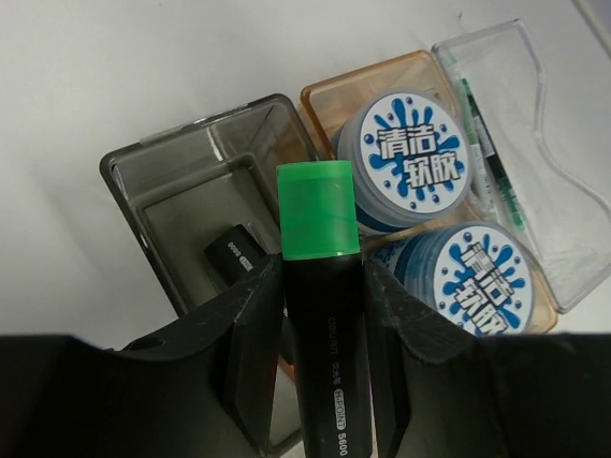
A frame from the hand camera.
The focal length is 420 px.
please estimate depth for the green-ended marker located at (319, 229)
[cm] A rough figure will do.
About 13 centimeters
